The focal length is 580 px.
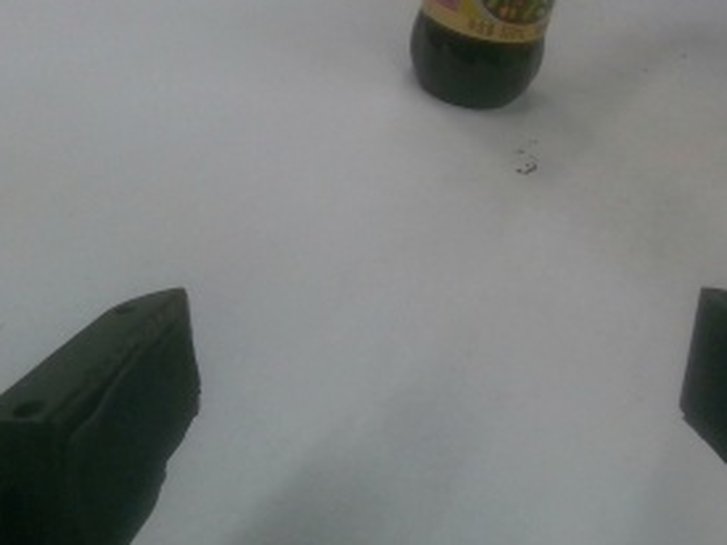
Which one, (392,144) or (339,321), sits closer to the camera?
(339,321)

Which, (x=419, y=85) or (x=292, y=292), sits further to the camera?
(x=419, y=85)

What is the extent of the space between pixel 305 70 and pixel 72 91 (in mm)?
108

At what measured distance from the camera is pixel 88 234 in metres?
0.20

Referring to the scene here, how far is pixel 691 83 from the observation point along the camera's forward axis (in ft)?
1.11

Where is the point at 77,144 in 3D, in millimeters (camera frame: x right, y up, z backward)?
(-113, 51, -231)

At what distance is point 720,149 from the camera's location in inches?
11.28

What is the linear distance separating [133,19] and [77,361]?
0.29m

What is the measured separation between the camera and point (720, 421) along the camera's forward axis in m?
0.08

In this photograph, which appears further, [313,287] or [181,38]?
[181,38]

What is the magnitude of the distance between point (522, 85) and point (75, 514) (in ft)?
0.88

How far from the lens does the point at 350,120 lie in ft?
0.87

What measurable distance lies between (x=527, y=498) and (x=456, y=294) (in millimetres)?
72

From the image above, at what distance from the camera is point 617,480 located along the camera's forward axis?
0.501ft

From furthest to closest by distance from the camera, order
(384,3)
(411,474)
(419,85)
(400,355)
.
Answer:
1. (384,3)
2. (419,85)
3. (400,355)
4. (411,474)

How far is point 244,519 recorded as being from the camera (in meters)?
0.14

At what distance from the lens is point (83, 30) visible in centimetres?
29.5

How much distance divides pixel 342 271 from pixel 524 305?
2.50 inches

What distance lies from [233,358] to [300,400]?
0.079 feet

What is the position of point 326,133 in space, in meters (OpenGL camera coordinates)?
(-0.016, 0.061, -0.256)

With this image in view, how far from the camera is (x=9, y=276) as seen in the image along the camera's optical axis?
181mm

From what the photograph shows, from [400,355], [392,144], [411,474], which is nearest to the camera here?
[411,474]

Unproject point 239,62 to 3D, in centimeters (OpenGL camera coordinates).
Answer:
(-6.2, 10.6, -29.1)
